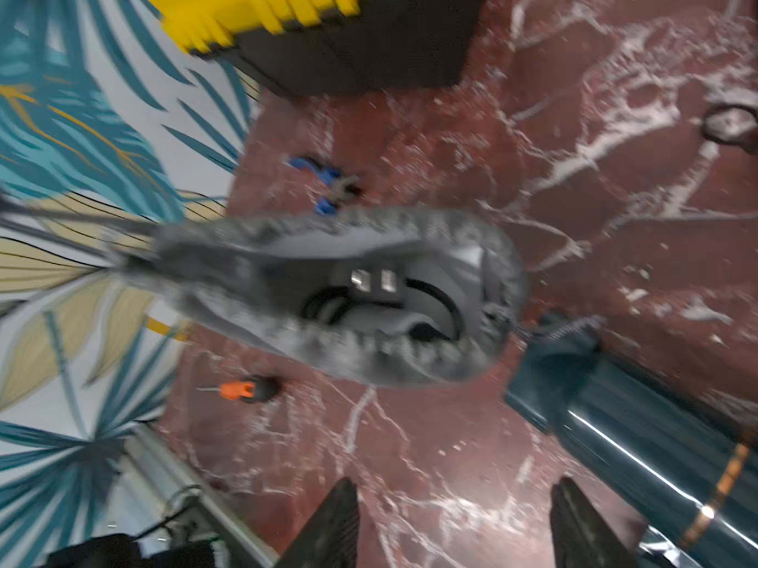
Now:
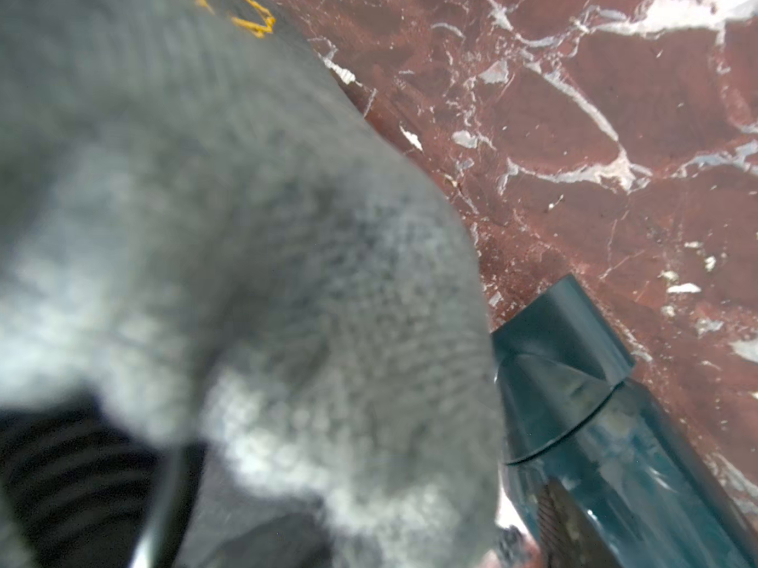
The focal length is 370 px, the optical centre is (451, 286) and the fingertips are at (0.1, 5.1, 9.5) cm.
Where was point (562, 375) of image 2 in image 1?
[566, 361]
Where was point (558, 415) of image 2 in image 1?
[566, 380]
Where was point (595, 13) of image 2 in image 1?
[529, 183]
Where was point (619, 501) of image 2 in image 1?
[589, 404]
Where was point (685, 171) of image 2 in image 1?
[607, 233]
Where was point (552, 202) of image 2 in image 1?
[543, 280]
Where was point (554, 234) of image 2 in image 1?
[550, 296]
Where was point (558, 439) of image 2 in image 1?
[569, 391]
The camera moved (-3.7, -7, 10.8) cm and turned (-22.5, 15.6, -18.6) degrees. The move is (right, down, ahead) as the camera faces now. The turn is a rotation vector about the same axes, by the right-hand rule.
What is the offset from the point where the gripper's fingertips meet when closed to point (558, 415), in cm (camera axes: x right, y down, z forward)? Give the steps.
Match in image 1: (566, 380)
Lens distortion: small
Corrected for the turn = (566, 380) rotated by (22.5, -15.6, 18.6) degrees = (450, 247)
Shift in y = 247 - 415 = -168 px
Pixels from centre = 247 - 286 = -39 px
Depth = (focal length * move down - pixels from centre * move ahead) / shift = (370 * (-7) - (-39) * 10.8) / (-168) = (-2590 - (-421.2)) / (-168) = -2168.8 / (-168) = 12.9 cm
Right of the camera: about 3.7 cm
Down from the camera: about 4.2 cm
Offset = (right, down, depth) - fingertips = (3.7, 4.2, 12.9) - (0.1, 5.1, 9.5) = (3.6, -0.9, 3.4) cm
Between the fingers? no
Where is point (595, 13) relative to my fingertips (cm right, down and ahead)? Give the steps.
Match in image 1: (529, 183)
Lens distortion: small
Corrected for the turn = (529, 183) rotated by (22.5, -15.6, 18.6) degrees = (492, 28)
Shift in x = 492 - 595 = -103 px
Pixels from centre = 492 - 451 = 41 px
Depth = (focal length * move right - pixels from centre * move ahead) / shift = (370 * (-3.7) - 41 * 10.8) / (-103) = (-1369 - 442.8) / (-103) = -1811.8 / (-103) = 17.6 cm
Right of the camera: about 6.9 cm
Down from the camera: about -12.2 cm
Offset = (right, down, depth) - fingertips = (6.9, -12.2, 17.6) - (0.1, 5.1, 9.5) = (6.8, -17.3, 8.1) cm
Between the fingers? no
